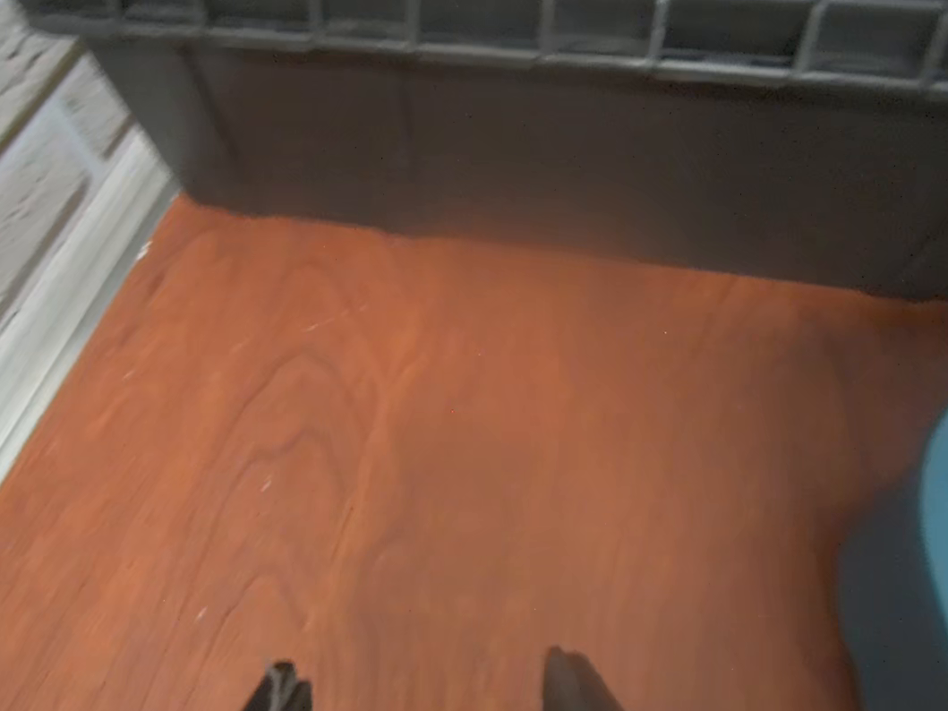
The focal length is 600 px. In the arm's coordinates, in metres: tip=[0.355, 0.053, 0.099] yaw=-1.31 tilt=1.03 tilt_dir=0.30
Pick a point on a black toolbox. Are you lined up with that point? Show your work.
Black toolbox: pixel (702, 62)
Going straight down, the gripper lands at: (456, 698)
Error right in the picture ≈ 0.066 m
Error up in the picture ≈ 0.118 m
Picture right, in the arm's axes = (cos(yaw), sin(yaw)) = (cos(-1.31), sin(-1.31)) = (0.258, -0.966)
Picture up, in the arm's axes = (-sin(yaw), cos(yaw)) = (0.966, 0.258)
Move = error right · picture right + error up · picture up = 0.066 · (0.258, -0.966) + 0.118 · (0.966, 0.258) = (0.131, -0.033) m
Target = tip + move = (0.355, 0.053) + (0.131, -0.033) = (0.486, 0.020) m
Distance to move = √(0.131² + (-0.033)²) = 0.135 m
Lined up (within 0.02 m)? 0.135 ≥ 0.02, so no
